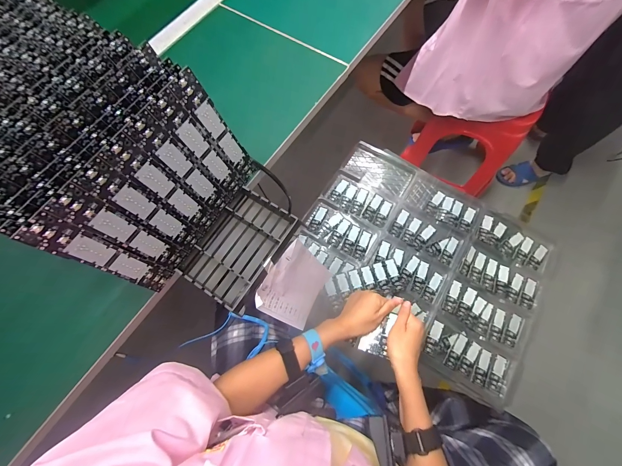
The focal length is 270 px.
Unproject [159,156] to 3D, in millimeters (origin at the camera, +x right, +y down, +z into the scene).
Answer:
(-149, -75, 267)

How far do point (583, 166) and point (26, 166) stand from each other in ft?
5.824

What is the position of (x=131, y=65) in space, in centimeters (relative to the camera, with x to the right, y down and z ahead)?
(-17.5, -16.4, 26.6)

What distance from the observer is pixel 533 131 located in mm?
1185

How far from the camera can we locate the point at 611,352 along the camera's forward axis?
3.432 feet

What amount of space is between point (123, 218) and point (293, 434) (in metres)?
0.279

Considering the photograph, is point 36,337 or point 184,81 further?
point 36,337

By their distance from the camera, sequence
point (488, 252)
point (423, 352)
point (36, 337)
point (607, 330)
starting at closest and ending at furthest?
point (36, 337) → point (423, 352) → point (488, 252) → point (607, 330)

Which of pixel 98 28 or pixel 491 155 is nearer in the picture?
pixel 98 28

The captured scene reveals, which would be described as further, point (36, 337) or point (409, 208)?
point (409, 208)

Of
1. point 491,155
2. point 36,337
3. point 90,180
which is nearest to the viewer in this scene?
point 90,180

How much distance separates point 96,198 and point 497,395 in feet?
2.354

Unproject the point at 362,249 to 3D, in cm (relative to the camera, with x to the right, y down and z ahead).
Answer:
(12.0, 3.9, 63.6)

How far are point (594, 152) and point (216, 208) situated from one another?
5.379ft

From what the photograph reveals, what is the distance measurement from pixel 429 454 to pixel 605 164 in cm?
155.2

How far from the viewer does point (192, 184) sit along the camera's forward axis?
0.308 m

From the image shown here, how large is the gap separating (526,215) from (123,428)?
4.761 feet

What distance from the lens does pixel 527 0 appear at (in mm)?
539

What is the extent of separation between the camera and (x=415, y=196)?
26.73 inches

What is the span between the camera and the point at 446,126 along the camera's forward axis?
0.877 m

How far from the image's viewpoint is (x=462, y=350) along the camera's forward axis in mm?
560

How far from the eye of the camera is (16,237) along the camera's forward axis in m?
0.207

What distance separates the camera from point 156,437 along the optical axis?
22.9 centimetres
